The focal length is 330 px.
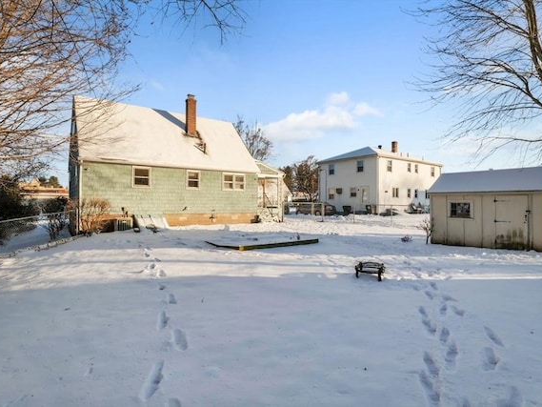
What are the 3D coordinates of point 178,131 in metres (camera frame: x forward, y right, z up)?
(20.13, -5.66, 4.44)

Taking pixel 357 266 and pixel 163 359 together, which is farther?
pixel 357 266

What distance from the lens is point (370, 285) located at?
6.51 meters

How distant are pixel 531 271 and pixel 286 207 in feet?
103

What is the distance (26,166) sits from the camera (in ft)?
37.4

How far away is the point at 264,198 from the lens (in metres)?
24.2

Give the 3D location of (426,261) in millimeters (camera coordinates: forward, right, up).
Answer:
(9075, 4355, -1626)

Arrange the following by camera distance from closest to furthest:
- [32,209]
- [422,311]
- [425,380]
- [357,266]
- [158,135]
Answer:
[425,380] → [422,311] → [357,266] → [158,135] → [32,209]

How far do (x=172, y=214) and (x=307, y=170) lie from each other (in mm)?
38924

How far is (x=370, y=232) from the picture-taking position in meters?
17.2

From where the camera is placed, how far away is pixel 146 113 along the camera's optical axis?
65.6ft

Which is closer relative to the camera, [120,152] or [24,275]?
[24,275]

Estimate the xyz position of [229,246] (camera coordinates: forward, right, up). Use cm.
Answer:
(1041, -133, -136)

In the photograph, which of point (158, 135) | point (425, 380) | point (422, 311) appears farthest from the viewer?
point (158, 135)

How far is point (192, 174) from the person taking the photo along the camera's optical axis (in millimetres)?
18761

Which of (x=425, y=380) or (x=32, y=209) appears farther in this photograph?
(x=32, y=209)

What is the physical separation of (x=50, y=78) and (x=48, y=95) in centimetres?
35

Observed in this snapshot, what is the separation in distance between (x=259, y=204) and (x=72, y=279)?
61.2 ft

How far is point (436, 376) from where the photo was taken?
10.4 feet

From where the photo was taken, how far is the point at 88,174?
15559 mm

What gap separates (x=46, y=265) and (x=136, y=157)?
32.5ft

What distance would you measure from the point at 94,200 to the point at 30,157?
30.3 feet

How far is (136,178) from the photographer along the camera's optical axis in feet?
55.7
